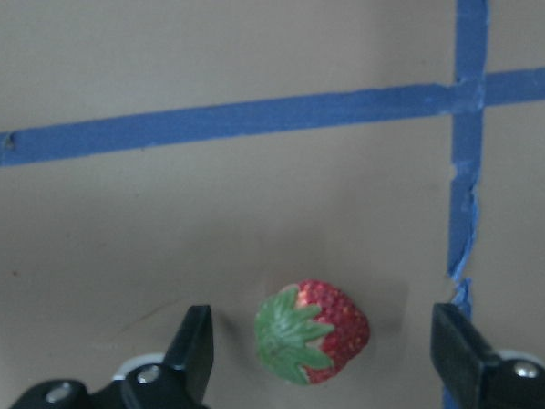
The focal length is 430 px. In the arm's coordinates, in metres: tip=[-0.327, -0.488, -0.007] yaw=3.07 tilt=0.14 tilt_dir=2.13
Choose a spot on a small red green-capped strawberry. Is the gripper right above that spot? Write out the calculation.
Small red green-capped strawberry: at (311, 328)
Where the gripper would land: (321, 321)
Error right in the picture ≈ -0.006 m
Error up in the picture ≈ 0.011 m
Picture right, in the arm's axes = (cos(yaw), sin(yaw)) = (cos(3.07), sin(3.07)) = (-0.997, 0.072)
Picture up, in the arm's axes = (-sin(yaw), cos(yaw)) = (-0.072, -0.997)
Move = error right × picture right + error up × picture up = -0.006 × (-0.997, 0.072) + 0.011 × (-0.072, -0.997) = (0.005, -0.011) m
New position = tip + move = (-0.327, -0.488) + (0.005, -0.011) = (-0.322, -0.499) m
Length of the move = √(0.005² + (-0.011)²) = 0.012 m
Lined up (within 0.02 m)? 0.012 < 0.02, so yes
